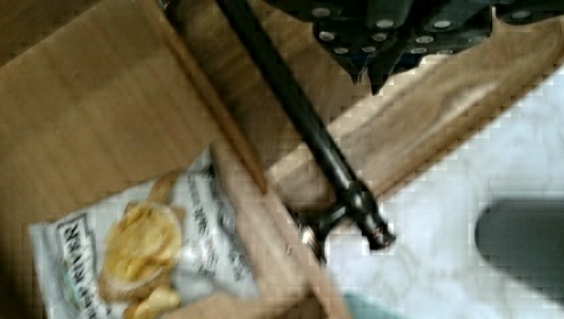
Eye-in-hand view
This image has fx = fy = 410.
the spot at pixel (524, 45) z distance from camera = 39.6 cm
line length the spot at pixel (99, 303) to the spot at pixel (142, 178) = 11.1 cm
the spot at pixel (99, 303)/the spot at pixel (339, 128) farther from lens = The spot at pixel (339, 128)
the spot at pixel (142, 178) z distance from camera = 38.0 cm
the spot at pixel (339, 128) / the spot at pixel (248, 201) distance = 11.3 cm
